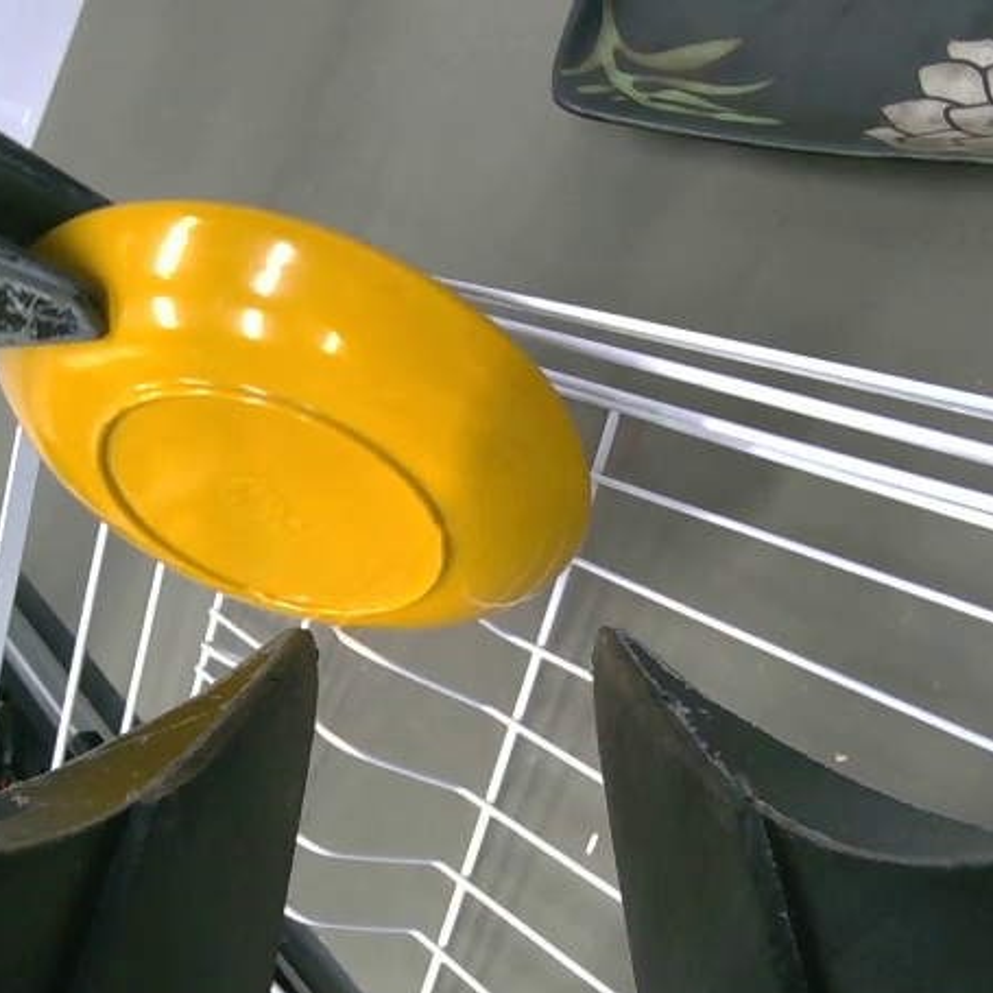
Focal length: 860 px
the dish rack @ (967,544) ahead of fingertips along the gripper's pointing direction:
7 cm
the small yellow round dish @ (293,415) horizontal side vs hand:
Left
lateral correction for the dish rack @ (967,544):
14 cm right
